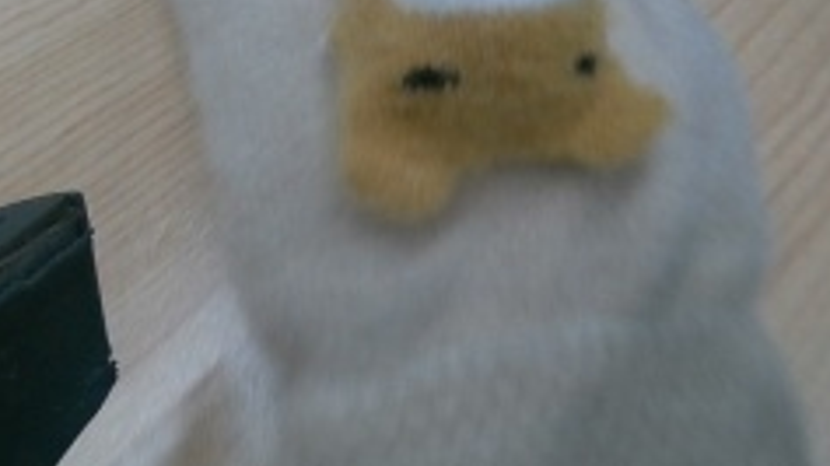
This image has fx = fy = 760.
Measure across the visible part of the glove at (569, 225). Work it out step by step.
Actual size ≈ 10.4 cm
Endpoints: (244, 298), (756, 184)
Size in the image = sqrt((756 - 244)^2 + (298 - 184)^2) = 525 px
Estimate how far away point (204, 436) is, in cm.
12.7
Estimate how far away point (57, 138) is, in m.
0.145
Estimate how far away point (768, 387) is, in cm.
13.4
